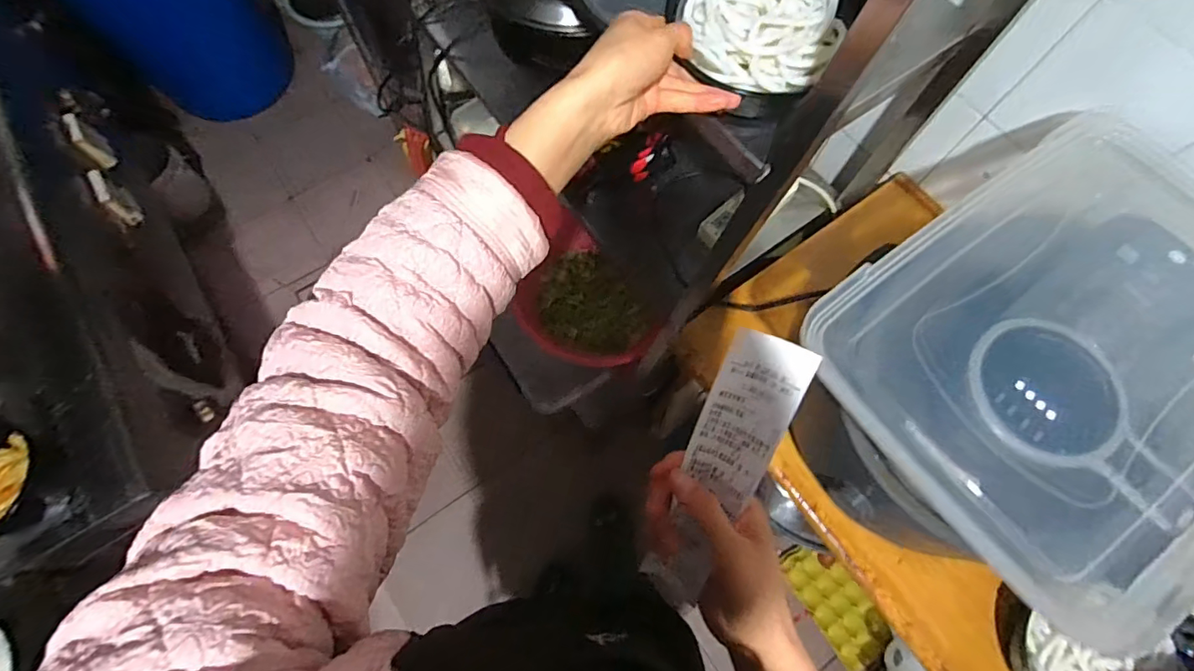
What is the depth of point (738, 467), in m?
0.34
